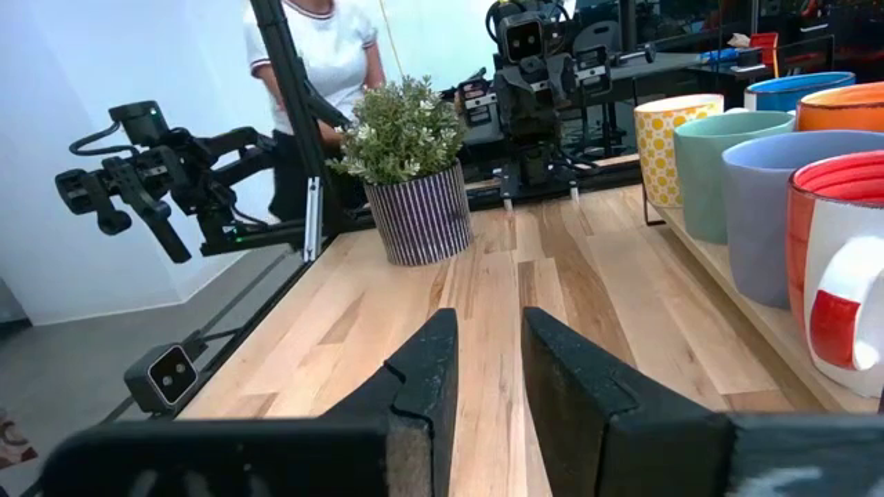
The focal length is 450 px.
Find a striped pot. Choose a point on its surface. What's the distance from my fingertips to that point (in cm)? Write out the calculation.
Where the fingertips would meet: pixel (494, 326), depth ≈ 10.9 cm
Striped pot: pixel (419, 206), depth ≈ 56.7 cm
Ahead = object depth − fingertip depth = 56.7 − 10.9 = 45.8 cm
Right of the fingertips ≈ -5.0 cm
Down from the fingertips ≈ -7.4 cm
Total distance = √(ahead² + right² + down²) = √(45.8² + (-5.0)² + (-7.4)²) = 46.7 cm
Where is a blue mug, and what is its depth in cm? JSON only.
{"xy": [775, 94], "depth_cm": 43.0}
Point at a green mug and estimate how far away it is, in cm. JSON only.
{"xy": [698, 163], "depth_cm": 36.9}
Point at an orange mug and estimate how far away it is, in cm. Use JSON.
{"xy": [846, 108], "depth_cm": 31.6}
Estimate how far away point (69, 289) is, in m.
2.55
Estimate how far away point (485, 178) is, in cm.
87.0
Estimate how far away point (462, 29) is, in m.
2.73
